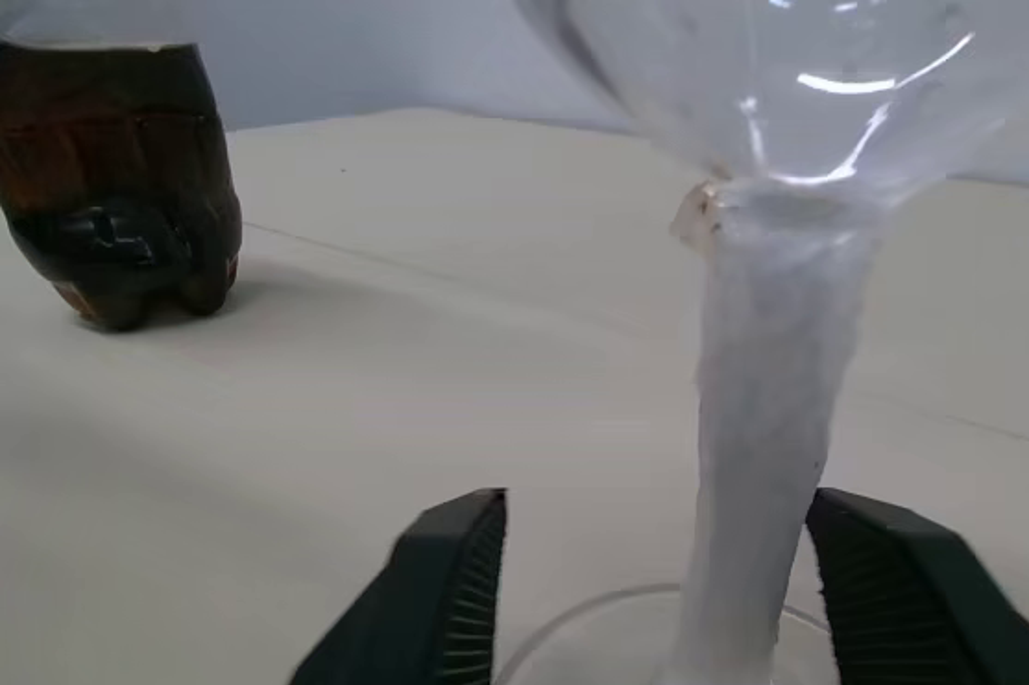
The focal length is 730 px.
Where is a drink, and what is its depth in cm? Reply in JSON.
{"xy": [117, 189], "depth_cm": 23.1}
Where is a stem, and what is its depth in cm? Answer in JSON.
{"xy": [789, 257], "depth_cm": 6.9}
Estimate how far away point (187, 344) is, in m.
0.265
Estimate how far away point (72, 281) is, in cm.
24.1
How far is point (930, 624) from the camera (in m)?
0.067
